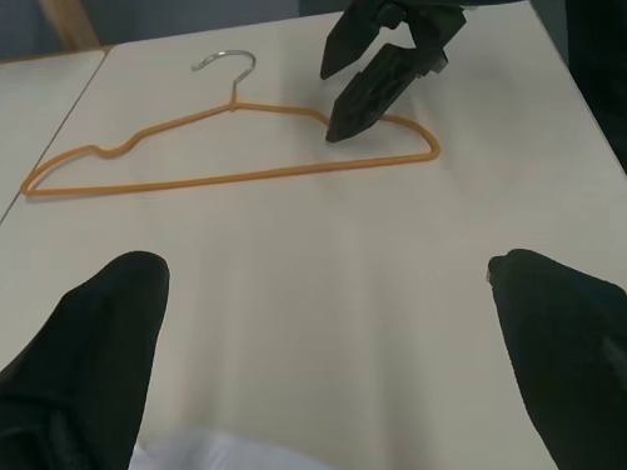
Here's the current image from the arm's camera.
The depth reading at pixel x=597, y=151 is 0.285 metres.
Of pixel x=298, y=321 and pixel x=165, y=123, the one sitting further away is pixel x=165, y=123.
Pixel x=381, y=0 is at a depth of 0.268 metres.
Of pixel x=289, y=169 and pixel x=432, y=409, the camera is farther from pixel x=289, y=169.
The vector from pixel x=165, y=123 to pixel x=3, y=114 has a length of 0.179 metres.
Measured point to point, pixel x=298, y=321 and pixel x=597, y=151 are 0.196 metres apart.
